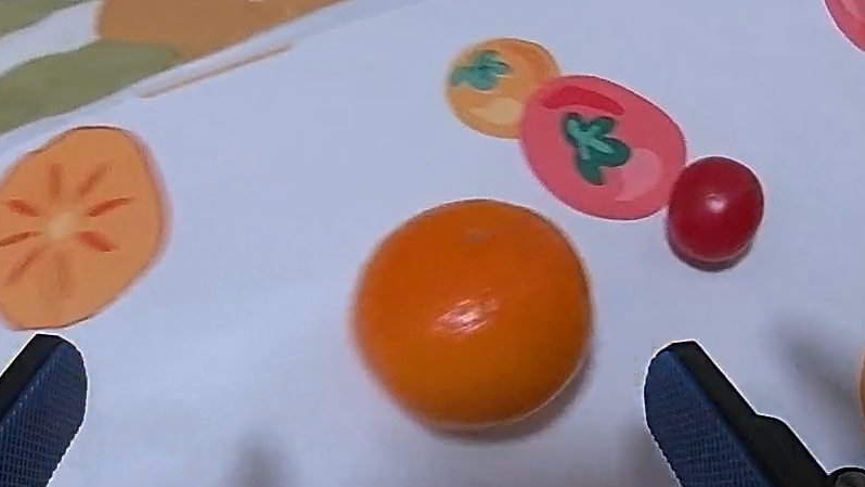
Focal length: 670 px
With scissors working up from the picture's bottom, which of the orange @ (473, 314) or the small red tomato @ (713, 210) do they reach first?

The orange

After mirroring the image left-to-right, which would appear higher, the small red tomato @ (713, 210) or the orange @ (473, 314)?

The small red tomato

After rotating the photo 90 degrees clockwise, is the small red tomato @ (713, 210) lower or higher than the orange @ (473, 314)?

Lower

If you sort the orange @ (473, 314) and the small red tomato @ (713, 210) by negative x ascending, which is at index 0, the small red tomato @ (713, 210) or the orange @ (473, 314)?

The small red tomato

